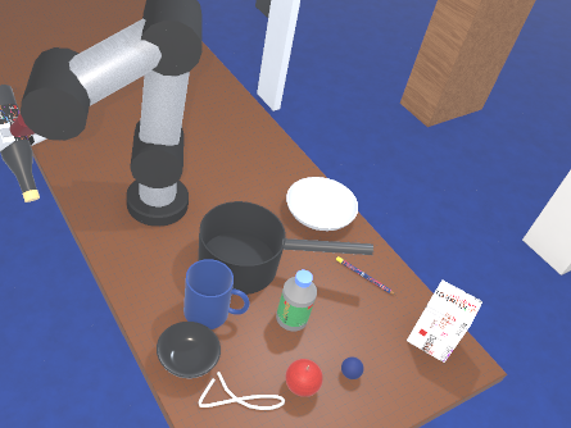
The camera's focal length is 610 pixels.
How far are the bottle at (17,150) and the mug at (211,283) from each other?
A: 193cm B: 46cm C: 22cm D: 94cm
B
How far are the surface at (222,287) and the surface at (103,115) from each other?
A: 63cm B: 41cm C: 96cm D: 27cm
A
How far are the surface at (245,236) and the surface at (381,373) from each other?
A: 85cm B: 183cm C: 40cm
C
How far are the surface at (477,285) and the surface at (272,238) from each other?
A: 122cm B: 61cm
A
